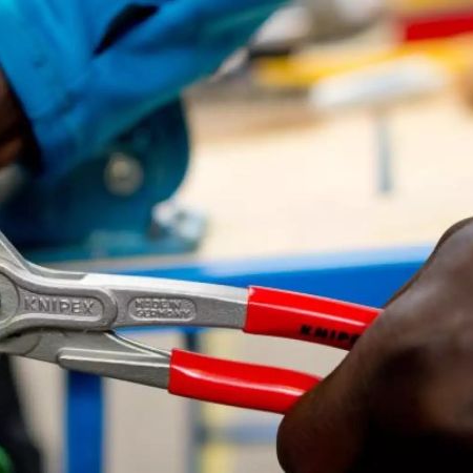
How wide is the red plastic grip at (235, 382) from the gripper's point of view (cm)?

Approximately 1.2 centimetres.

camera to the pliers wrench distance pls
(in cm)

It's about 42.1 centimetres away.

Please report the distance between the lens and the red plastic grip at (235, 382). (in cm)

Looks like 42.5 centimetres.

